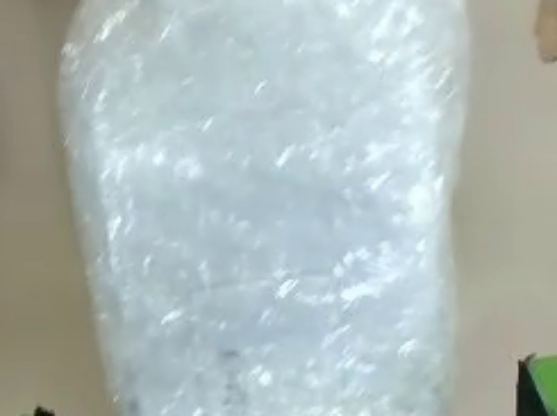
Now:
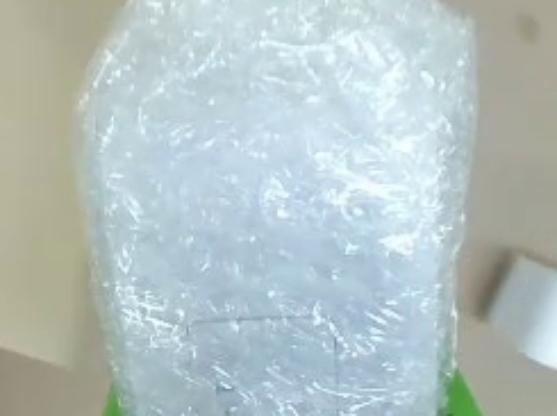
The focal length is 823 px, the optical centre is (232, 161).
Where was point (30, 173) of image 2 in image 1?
out of view
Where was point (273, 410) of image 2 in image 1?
moved
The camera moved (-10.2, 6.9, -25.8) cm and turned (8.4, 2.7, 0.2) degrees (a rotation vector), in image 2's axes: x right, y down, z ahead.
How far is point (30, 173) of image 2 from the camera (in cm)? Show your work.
Match in image 1: out of view, so can't triangulate
Depth ≈ 30.8 cm
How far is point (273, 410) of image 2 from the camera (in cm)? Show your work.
Match in image 1: it moved, so can't triangulate
Depth ≈ 11.6 cm
